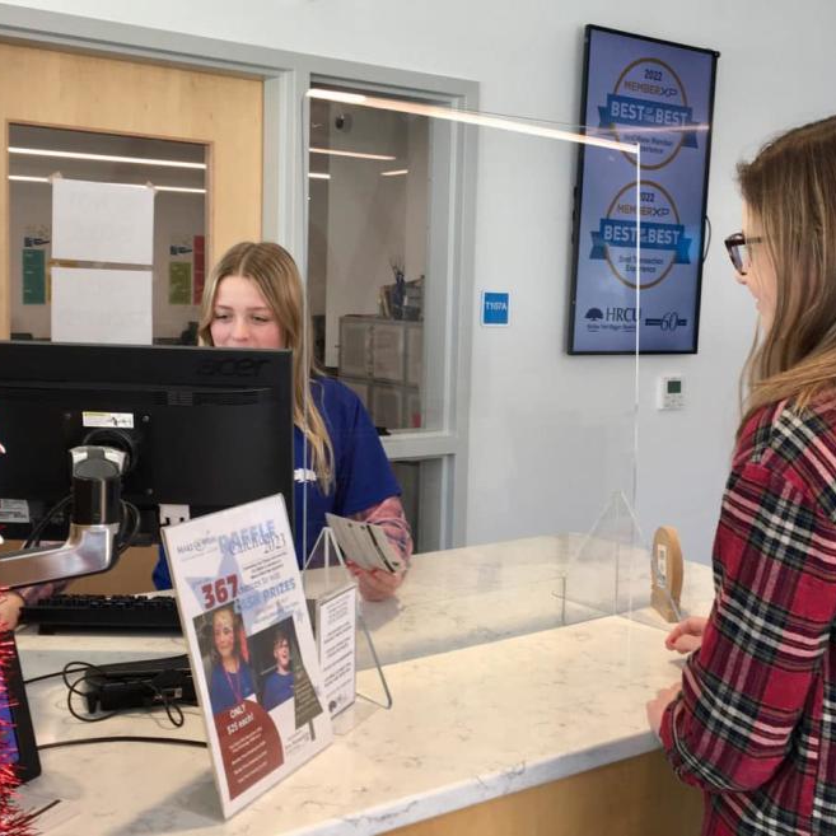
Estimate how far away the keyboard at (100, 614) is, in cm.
168.3
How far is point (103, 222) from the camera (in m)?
2.96
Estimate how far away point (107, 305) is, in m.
2.98
